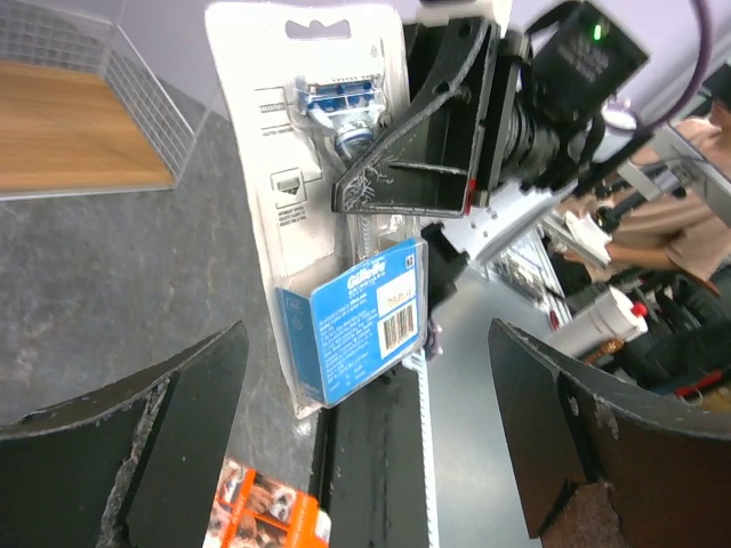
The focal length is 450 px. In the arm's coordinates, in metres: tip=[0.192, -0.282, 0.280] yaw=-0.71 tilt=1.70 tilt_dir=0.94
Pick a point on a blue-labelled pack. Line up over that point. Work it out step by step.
Blue-labelled pack: at (359, 327)
Going straight down, the gripper lands: below the image
Error right in the image ≈ 0.030 m
Error up in the image ≈ 0.057 m
Image right, in the arm's axes = (cos(yaw), sin(yaw)) = (cos(-0.71), sin(-0.71)) = (0.758, -0.652)
Image up, in the arm's axes = (-sin(yaw), cos(yaw)) = (0.652, 0.758)
Move = error right * image right + error up * image up = 0.030 * (0.758, -0.652) + 0.057 * (0.652, 0.758) = (0.060, 0.024) m
New position = tip + move = (0.192, -0.282) + (0.060, 0.024) = (0.252, -0.258) m
Distance to move = sqrt(0.060^2 + 0.024^2) = 0.065 m
Lined up to begin with (within 0.02 m)? 0.065 >= 0.02, so no
